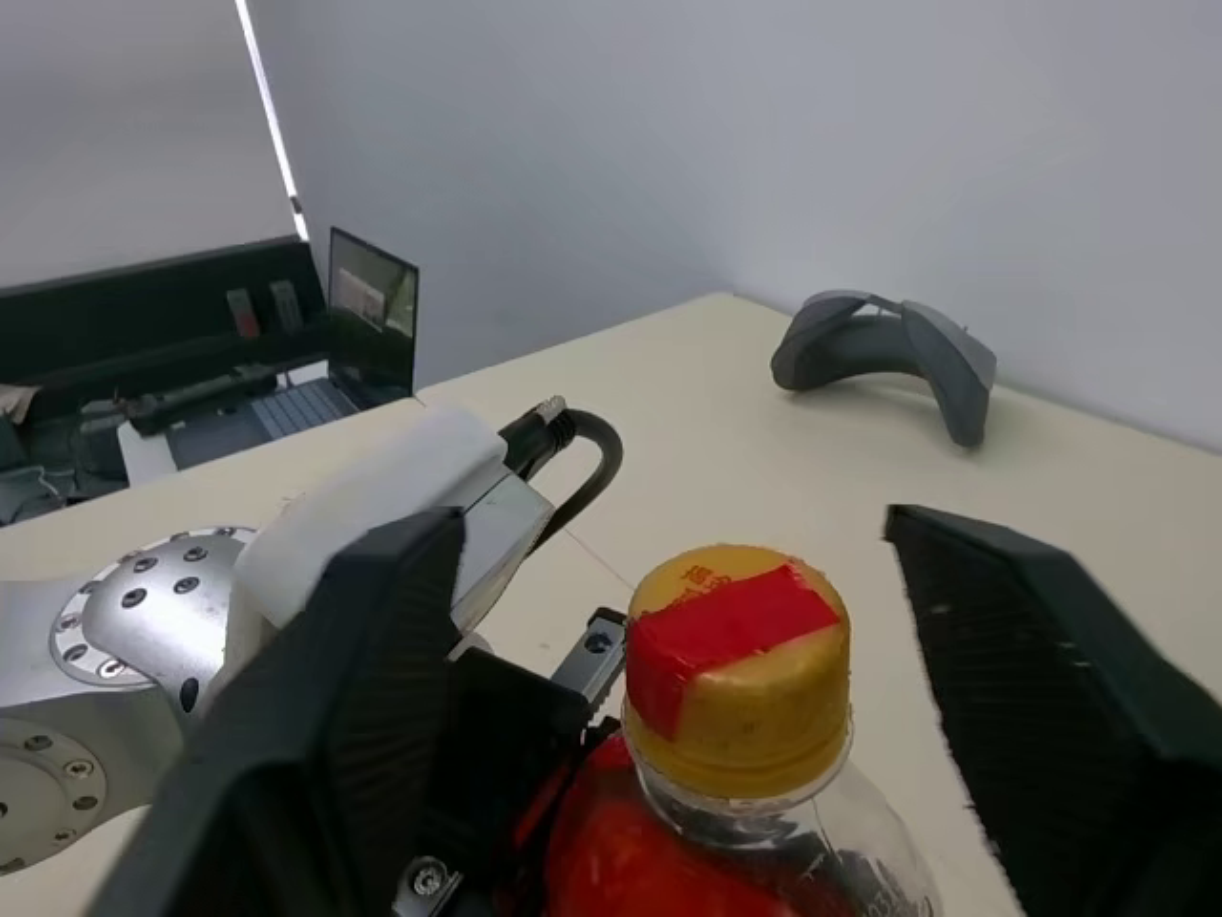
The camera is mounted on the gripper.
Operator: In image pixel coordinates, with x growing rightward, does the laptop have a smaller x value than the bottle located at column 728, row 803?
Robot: yes
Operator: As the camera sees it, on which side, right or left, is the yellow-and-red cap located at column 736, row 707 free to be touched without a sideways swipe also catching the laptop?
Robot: right
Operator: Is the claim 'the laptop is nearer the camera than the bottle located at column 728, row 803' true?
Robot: no
